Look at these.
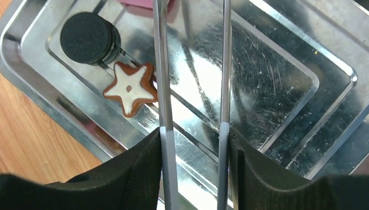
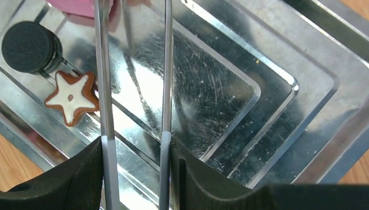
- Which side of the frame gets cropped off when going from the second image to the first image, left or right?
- right
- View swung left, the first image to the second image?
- no
